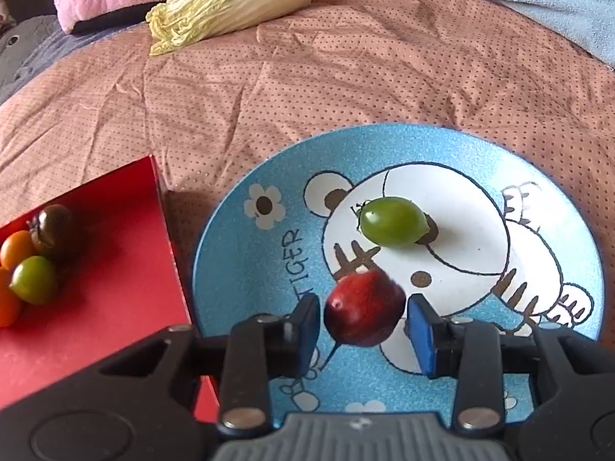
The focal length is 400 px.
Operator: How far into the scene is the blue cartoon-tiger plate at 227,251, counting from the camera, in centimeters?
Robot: ~20.4 cm
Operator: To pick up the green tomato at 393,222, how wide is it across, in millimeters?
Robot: ~37 mm
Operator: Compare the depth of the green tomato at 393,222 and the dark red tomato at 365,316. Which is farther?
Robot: The green tomato
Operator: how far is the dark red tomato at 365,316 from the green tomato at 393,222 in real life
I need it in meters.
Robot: ~0.086 m
